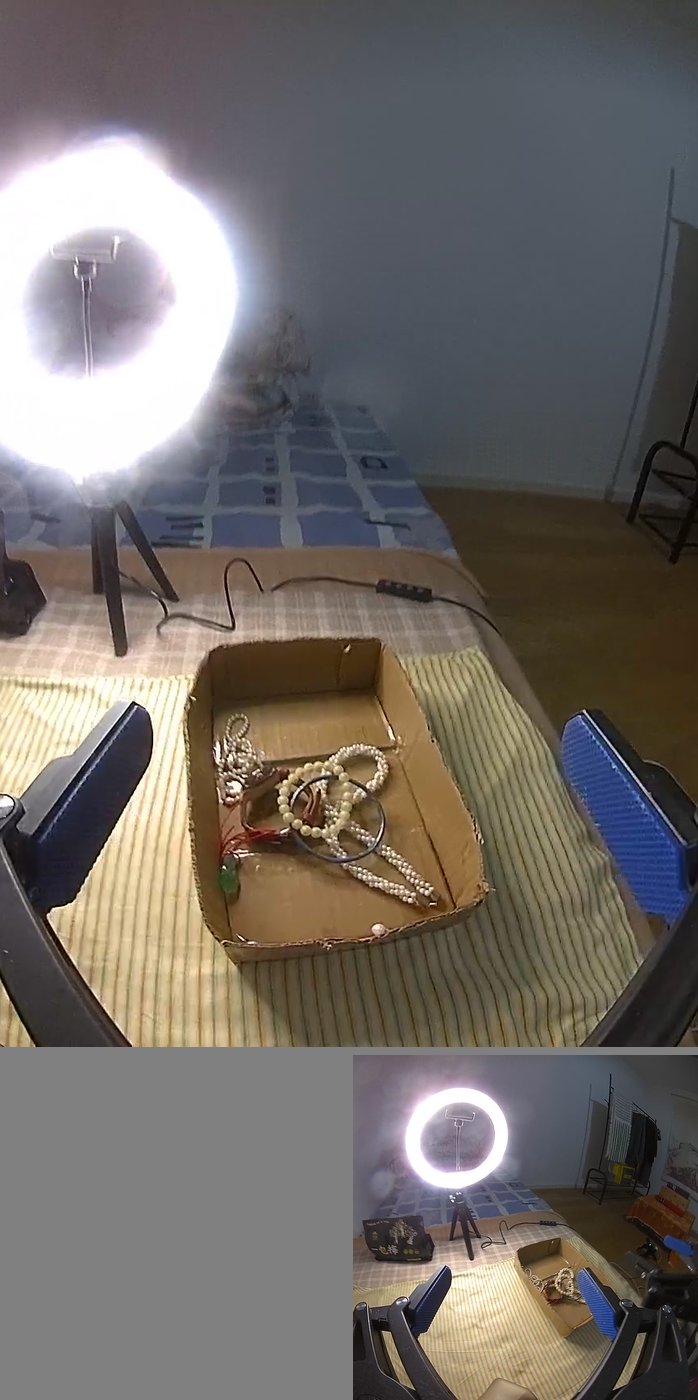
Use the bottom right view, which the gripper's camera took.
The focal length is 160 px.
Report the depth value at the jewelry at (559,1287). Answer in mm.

Roughly 383mm.

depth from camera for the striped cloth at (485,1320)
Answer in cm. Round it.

It's about 32cm away.

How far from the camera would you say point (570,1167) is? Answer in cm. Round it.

I'd estimate 206cm.

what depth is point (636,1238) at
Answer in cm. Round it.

Maybe 130cm.

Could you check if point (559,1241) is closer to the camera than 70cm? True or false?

true

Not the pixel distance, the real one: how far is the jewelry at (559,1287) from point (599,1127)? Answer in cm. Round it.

Estimated: 237cm.

